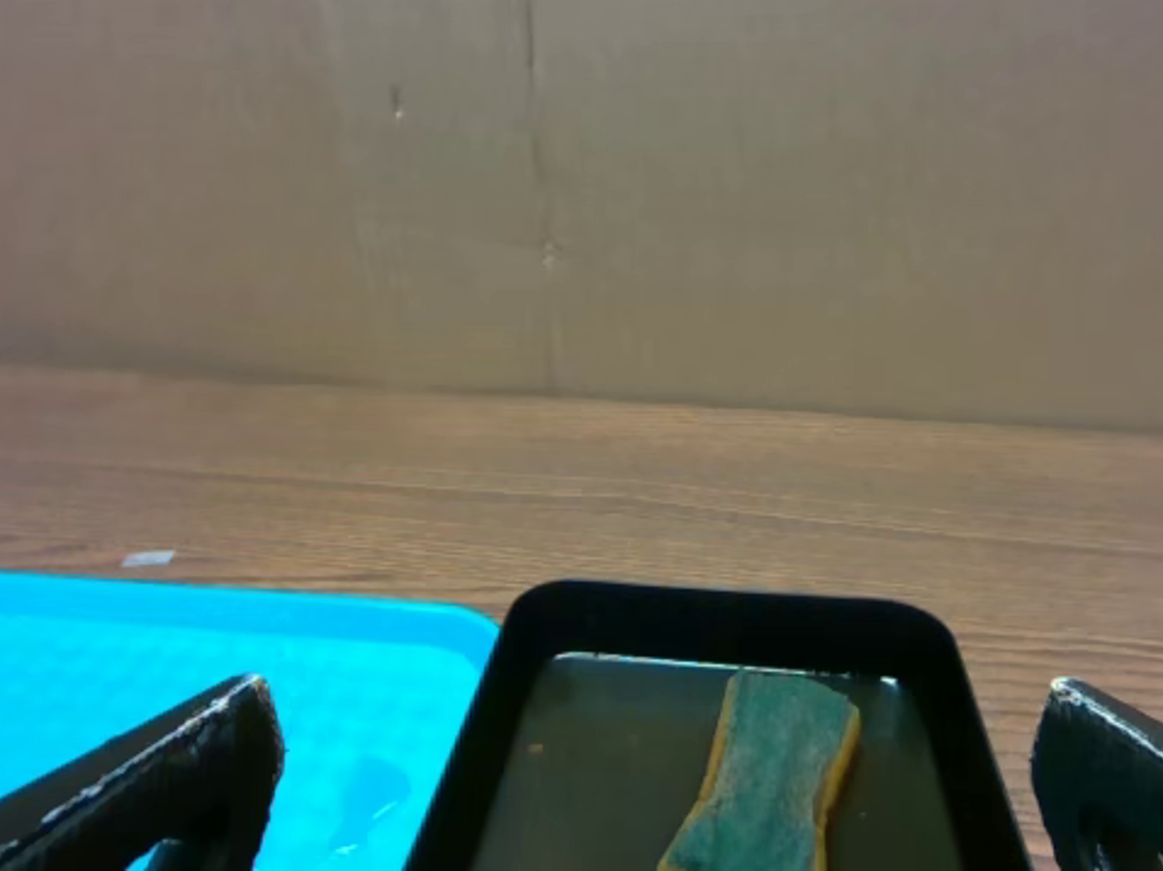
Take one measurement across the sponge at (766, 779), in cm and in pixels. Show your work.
Actual size ≈ 4.6 cm
Endpoints: (709, 765), (836, 798)
Size in the image = sqrt((836 - 709)^2 + (798 - 765)^2) = 131 px
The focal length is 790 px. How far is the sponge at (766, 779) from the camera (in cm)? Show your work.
Depth = focal length * actual size / size in the image = 790 * 4.6 / 131 = 27.7 cm
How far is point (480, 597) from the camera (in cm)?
41.6
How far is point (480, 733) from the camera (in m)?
0.293
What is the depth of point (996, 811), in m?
0.255
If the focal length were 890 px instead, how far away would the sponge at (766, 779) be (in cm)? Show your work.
Depth = focal length * actual size / size in the image = 890 * 4.6 / 131 = 31.3 cm
